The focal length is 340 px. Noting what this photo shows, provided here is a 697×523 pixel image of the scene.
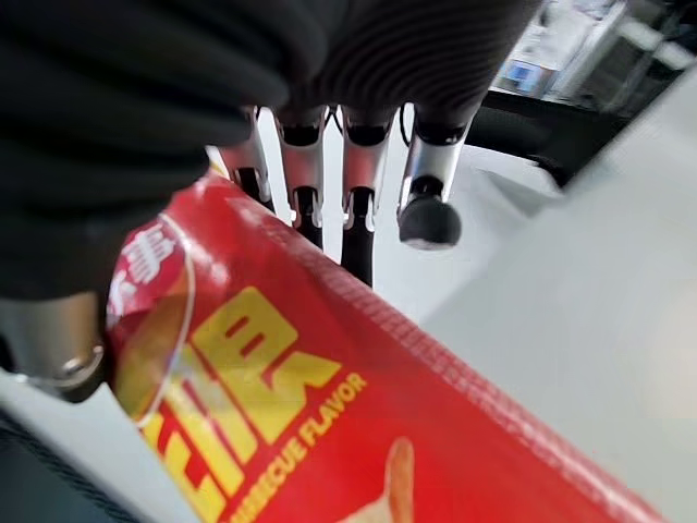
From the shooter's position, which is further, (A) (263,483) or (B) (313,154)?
(B) (313,154)

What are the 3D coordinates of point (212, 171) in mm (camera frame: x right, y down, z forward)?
(-40, -35, 115)

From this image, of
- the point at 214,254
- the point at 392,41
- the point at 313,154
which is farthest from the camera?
the point at 313,154

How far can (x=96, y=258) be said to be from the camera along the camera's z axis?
5.9 cm

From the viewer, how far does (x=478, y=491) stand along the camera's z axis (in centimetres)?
6.9

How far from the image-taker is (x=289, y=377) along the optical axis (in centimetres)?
8.4

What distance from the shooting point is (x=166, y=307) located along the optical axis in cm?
8.7

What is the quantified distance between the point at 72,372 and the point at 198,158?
5.7 centimetres

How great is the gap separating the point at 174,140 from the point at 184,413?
0.06m

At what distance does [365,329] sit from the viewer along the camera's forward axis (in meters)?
0.09

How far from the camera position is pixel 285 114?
0.11 meters

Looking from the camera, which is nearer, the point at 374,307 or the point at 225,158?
the point at 374,307

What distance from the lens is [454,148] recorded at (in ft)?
0.36

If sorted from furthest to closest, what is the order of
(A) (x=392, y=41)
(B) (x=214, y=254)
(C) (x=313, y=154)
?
1. (C) (x=313, y=154)
2. (B) (x=214, y=254)
3. (A) (x=392, y=41)

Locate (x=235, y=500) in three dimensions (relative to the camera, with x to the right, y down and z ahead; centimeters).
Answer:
(-2.1, 4.8, 7.5)

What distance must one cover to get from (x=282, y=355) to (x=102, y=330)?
4.2 centimetres

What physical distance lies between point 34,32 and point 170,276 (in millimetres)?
58

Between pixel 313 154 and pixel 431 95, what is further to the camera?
pixel 313 154

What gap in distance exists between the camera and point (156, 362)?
0.08 m

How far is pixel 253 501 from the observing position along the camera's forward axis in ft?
0.25

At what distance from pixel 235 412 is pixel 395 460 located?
0.04 meters

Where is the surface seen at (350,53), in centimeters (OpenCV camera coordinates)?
(0.4, -4.5, 7.0)

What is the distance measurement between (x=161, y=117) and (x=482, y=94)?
76 millimetres
